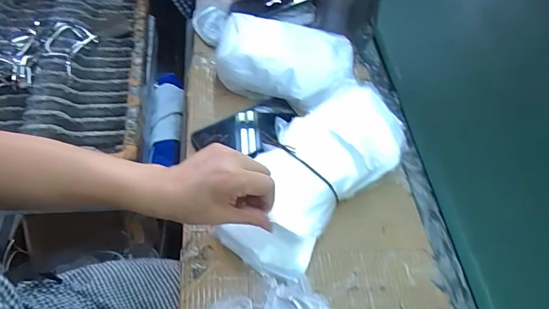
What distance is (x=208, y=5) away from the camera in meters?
0.70

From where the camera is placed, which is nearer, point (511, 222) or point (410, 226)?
point (410, 226)

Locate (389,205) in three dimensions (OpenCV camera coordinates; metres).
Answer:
(0.162, 0.071, 0.524)

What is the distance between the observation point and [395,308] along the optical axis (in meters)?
0.45

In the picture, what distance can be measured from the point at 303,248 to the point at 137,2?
0.75 meters

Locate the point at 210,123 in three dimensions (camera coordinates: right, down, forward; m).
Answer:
(-0.100, -0.049, 0.576)

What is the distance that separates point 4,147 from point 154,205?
156 millimetres

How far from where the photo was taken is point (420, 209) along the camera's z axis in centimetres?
52.8

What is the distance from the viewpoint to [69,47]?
768 millimetres

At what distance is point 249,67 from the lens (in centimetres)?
56.6

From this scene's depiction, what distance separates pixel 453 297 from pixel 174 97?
0.75m

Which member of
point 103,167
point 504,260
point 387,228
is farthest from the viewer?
point 504,260

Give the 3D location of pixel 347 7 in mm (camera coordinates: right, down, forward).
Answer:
(135, -273, 693)

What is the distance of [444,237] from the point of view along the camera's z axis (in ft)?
1.67

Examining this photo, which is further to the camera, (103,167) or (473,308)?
(473,308)

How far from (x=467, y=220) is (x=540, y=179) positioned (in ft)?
0.48

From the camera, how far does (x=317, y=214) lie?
0.46 meters

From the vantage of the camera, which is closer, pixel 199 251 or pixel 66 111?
pixel 199 251

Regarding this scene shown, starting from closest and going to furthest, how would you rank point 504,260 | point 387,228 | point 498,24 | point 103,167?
1. point 103,167
2. point 387,228
3. point 504,260
4. point 498,24

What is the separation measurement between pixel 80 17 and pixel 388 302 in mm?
855

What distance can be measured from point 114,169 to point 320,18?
53.2 centimetres

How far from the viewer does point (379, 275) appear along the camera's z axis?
466 millimetres

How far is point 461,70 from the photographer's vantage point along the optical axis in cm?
83.8
